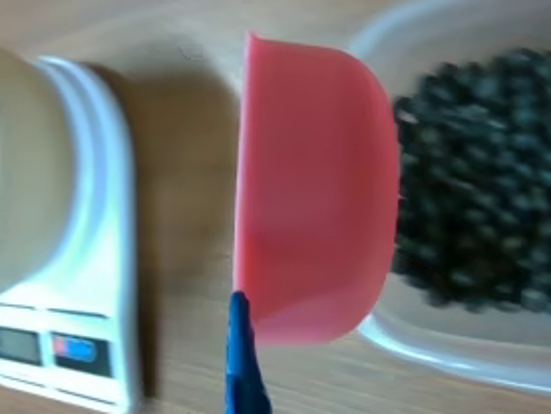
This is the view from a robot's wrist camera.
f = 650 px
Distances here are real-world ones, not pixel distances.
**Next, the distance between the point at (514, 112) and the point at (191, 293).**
about 20.6 cm

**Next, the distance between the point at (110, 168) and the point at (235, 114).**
about 8.4 cm

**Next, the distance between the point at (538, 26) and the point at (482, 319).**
about 9.5 cm

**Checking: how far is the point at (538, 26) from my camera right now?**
about 20.3 cm

